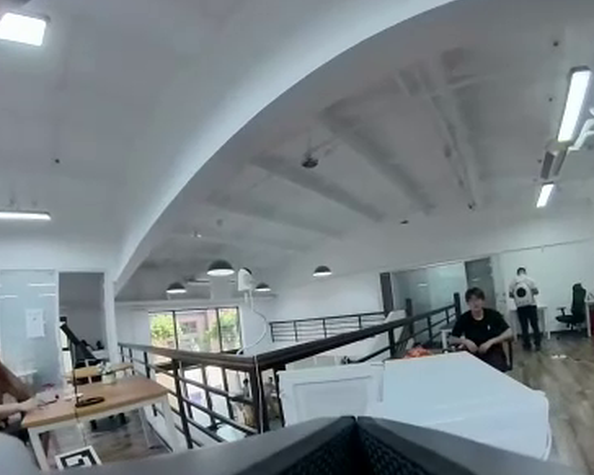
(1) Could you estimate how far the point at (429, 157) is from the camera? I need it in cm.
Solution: 390.2 centimeters.
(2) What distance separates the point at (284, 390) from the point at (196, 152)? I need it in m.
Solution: 1.736 meters.
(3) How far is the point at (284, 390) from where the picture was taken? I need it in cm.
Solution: 71.3 centimeters.
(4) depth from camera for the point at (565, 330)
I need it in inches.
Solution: 117.7 inches.
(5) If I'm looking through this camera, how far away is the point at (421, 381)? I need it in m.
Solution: 0.432 meters.
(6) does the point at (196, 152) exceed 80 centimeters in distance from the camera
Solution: Yep.
